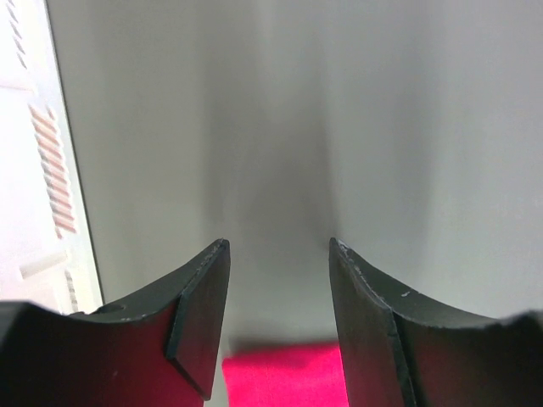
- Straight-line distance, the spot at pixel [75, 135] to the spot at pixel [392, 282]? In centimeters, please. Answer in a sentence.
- The 3D distance between the spot at pixel [75, 135] and the spot at pixel [392, 282] comes to 16.3 centimeters.
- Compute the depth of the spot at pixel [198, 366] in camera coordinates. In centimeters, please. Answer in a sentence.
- The depth of the spot at pixel [198, 366] is 9.4 centimeters.
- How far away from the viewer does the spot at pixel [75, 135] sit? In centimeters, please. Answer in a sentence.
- Seen from the camera, the spot at pixel [75, 135] lies at a depth of 16.6 centimeters.
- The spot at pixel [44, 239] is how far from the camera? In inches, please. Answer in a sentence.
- In camera coordinates, the spot at pixel [44, 239] has a depth of 5.9 inches.
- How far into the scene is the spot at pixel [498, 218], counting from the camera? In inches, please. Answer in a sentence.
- The estimated depth of the spot at pixel [498, 218] from the camera is 5.1 inches.
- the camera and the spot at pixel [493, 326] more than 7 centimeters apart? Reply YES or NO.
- NO
